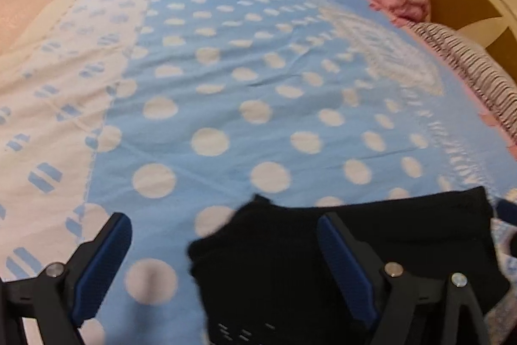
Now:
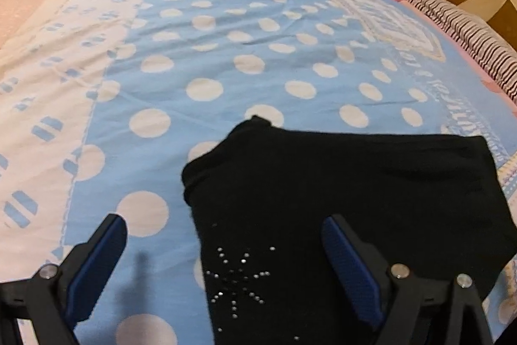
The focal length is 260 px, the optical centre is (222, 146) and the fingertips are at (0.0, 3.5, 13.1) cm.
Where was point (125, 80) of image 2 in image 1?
[126, 127]
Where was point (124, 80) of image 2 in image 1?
[126, 127]
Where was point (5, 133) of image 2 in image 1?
[0, 175]
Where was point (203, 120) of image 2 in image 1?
[210, 179]
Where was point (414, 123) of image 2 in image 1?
[414, 174]
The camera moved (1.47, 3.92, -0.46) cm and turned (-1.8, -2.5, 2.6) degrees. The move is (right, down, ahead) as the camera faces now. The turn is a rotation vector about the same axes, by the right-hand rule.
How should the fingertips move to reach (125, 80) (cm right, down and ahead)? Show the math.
Same point in image 1: (126, 127)
Lens distortion: too large to triangulate
Depth ≈ 22.0 cm
Right of the camera ≈ -8.9 cm
Down from the camera ≈ -6.0 cm
Offset = (right, down, depth) - fingertips = (-8.9, -6.0, 22.0) - (0.0, 3.5, 13.1) = (-8.9, -9.5, 8.9) cm
Would closing now pinch that exact spot? no
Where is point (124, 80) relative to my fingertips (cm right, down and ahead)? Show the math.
Same point in image 1: (126, 127)
Lens distortion: too large to triangulate
Depth ≈ 21.9 cm
Right of the camera ≈ -8.9 cm
Down from the camera ≈ -5.9 cm
Offset = (right, down, depth) - fingertips = (-8.9, -5.9, 21.9) - (0.0, 3.5, 13.1) = (-8.9, -9.4, 8.8) cm
Would closing now pinch that exact spot? no
